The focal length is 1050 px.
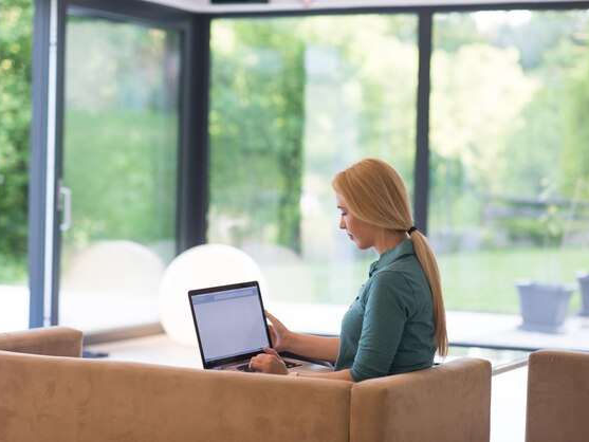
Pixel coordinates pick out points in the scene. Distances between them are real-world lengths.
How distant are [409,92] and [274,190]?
1.24 m

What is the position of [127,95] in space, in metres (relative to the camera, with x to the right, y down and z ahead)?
(-1.14, -0.85, 7.14)

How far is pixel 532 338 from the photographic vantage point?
23.7 feet

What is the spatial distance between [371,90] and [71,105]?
2.17 meters

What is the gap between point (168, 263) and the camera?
25.1 ft

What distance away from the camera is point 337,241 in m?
7.68

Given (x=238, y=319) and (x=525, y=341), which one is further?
(x=525, y=341)

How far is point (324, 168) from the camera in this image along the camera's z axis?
771 centimetres

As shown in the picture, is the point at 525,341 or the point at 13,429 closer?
the point at 13,429

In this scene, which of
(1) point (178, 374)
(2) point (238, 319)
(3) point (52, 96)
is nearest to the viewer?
(1) point (178, 374)

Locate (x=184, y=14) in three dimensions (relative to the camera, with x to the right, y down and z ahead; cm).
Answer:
(-79, -149, 759)

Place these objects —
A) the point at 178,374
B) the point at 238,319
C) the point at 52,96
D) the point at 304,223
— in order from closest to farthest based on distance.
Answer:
1. the point at 178,374
2. the point at 238,319
3. the point at 52,96
4. the point at 304,223

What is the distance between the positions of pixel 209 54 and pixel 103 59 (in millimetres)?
1136

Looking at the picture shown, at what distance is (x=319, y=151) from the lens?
7701mm

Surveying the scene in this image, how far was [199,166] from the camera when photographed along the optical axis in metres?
7.88

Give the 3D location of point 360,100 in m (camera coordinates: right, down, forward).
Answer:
(0.47, -0.86, 7.58)

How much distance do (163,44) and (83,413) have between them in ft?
16.6

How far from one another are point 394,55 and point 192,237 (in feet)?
6.56

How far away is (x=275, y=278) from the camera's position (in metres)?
7.82

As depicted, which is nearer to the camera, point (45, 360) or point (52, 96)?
point (45, 360)

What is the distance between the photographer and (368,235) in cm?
299

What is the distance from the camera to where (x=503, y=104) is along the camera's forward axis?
732 cm

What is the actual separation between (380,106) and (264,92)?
0.87m
